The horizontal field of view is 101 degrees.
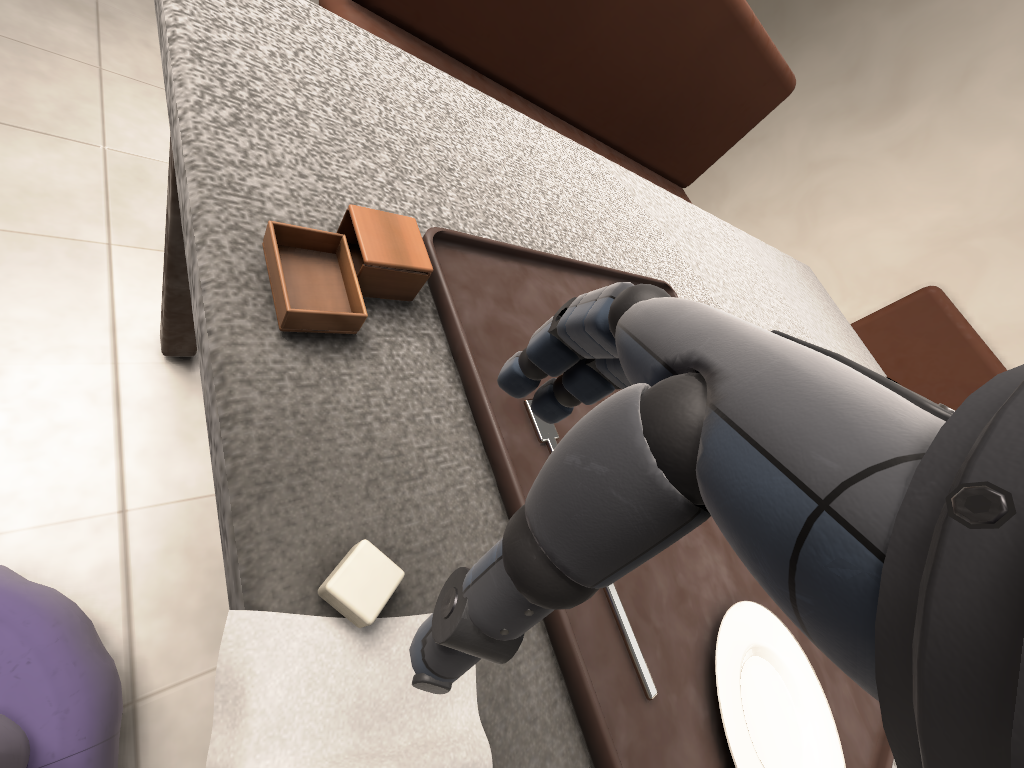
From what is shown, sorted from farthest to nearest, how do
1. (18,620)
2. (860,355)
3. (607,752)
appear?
1. (860,355)
2. (18,620)
3. (607,752)

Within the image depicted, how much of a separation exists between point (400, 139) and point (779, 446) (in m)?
0.568

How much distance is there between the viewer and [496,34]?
3.920 feet

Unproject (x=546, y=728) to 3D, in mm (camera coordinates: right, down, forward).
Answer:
(23, 228, 281)

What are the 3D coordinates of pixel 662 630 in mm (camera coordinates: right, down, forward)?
(131, 214, 370)

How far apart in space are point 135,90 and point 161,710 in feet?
4.858

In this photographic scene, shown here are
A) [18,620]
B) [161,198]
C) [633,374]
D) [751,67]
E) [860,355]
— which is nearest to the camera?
[633,374]

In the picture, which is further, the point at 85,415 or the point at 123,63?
the point at 123,63

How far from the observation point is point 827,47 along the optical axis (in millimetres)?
2342

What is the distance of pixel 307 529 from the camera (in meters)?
0.253

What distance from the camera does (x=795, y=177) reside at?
2.478m

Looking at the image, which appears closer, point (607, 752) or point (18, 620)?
point (607, 752)

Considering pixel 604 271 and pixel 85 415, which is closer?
pixel 604 271

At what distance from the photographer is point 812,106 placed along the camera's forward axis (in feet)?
7.885

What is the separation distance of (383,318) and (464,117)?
1.436ft

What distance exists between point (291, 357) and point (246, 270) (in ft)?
0.247

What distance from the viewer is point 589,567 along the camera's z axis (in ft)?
0.256

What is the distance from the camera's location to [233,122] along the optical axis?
367mm

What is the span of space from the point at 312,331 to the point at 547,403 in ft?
0.704

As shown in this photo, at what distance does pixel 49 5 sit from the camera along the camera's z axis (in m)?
1.127

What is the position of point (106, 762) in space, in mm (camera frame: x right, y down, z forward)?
(-496, 463, 520)

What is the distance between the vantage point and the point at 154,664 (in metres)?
0.684

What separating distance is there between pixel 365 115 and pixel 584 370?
1.594 feet
